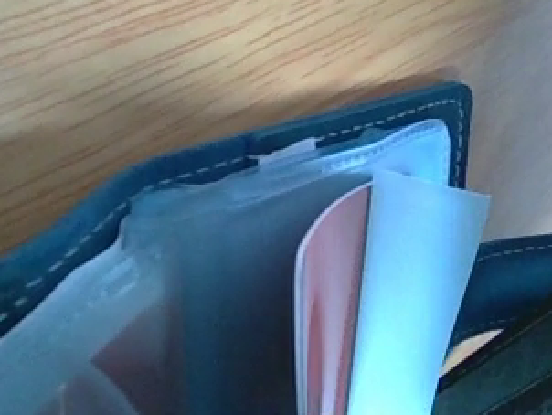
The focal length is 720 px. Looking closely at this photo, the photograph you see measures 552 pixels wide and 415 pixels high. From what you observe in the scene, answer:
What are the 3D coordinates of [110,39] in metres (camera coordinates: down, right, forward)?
(-0.018, -0.017, 0.077)

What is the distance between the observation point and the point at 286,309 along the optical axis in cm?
11.1

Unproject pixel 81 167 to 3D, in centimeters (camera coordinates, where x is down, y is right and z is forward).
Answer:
(-0.4, -2.1, 7.8)

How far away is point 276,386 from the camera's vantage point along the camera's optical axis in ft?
0.371

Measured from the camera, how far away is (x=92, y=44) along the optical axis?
7.5cm

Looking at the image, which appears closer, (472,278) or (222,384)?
(222,384)

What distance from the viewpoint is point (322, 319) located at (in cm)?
10.9

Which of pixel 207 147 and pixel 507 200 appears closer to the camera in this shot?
pixel 207 147

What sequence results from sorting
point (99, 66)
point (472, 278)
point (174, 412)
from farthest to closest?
point (472, 278)
point (174, 412)
point (99, 66)

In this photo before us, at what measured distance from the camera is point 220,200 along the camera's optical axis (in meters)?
0.094

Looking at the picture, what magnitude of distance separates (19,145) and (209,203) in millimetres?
27

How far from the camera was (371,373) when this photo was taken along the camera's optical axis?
0.399 ft

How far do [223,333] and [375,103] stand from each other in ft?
0.143

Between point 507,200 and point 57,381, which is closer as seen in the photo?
point 57,381

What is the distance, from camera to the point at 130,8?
77mm

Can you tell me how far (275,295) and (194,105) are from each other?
0.112 feet

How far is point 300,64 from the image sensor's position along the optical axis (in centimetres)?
10.0

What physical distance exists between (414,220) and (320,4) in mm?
41

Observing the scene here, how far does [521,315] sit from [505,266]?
1.1 centimetres

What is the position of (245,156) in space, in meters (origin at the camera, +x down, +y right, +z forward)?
(-0.007, -0.004, 0.096)

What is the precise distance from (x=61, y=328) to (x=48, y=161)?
1.8 centimetres

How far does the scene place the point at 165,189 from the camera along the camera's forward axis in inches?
3.43

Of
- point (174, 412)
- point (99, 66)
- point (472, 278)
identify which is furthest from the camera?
point (472, 278)
